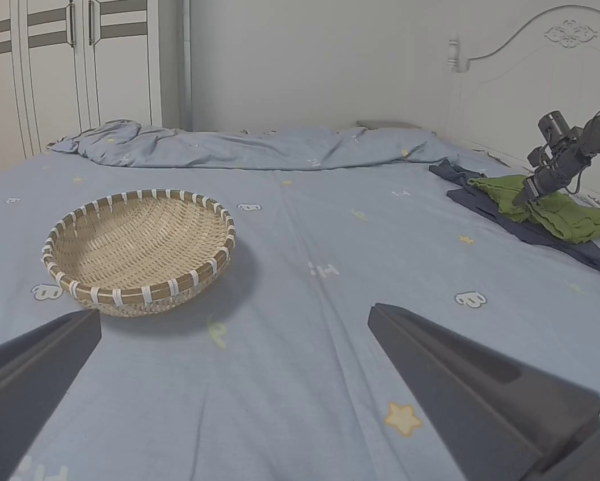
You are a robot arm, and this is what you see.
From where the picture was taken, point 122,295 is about 25.4 centimetres away.
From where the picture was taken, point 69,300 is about 32.2 centimetres away.
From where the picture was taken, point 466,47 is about 122.4 centimetres away.
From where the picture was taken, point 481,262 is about 51.7 centimetres away.
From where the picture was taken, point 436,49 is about 146.4 centimetres away.
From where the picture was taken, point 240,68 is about 158.1 centimetres away.
